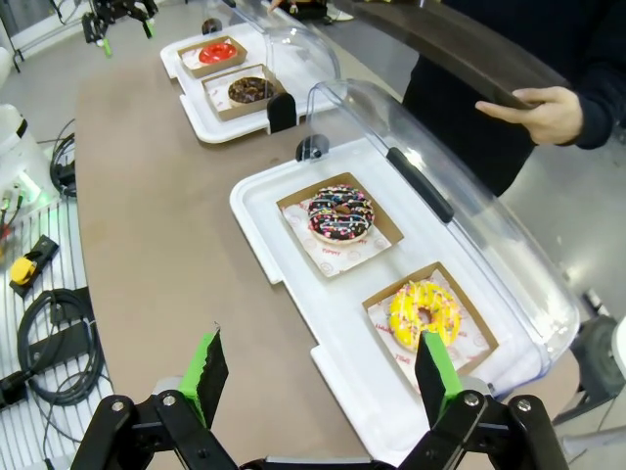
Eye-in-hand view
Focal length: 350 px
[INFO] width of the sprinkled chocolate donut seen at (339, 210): 3.6 in
